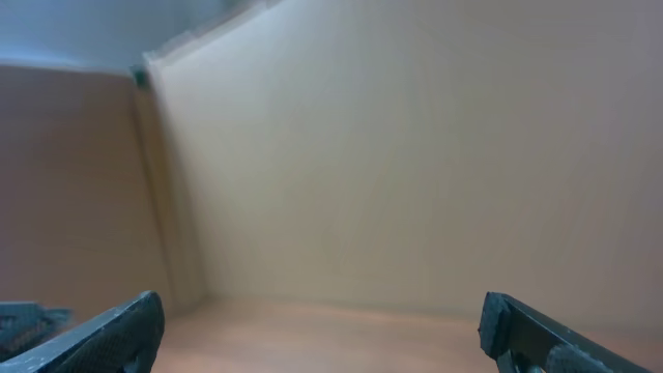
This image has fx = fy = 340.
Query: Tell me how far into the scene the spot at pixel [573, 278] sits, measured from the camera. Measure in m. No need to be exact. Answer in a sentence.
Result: The z-distance from the camera to the spot at pixel [573, 278] is 0.54 m.
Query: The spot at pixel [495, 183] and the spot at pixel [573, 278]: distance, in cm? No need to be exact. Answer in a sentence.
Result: The segment joining the spot at pixel [495, 183] and the spot at pixel [573, 278] has a length of 19 cm.
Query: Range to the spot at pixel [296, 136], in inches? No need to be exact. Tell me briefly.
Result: The spot at pixel [296, 136] sits 32 in from the camera.
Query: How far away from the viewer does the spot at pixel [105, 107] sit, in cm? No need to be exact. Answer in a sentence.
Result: The estimated depth of the spot at pixel [105, 107] from the camera is 89 cm.
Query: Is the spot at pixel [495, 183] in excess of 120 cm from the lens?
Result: no
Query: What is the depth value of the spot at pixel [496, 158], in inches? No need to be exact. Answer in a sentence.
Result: The spot at pixel [496, 158] lies at roughly 23 in from the camera.
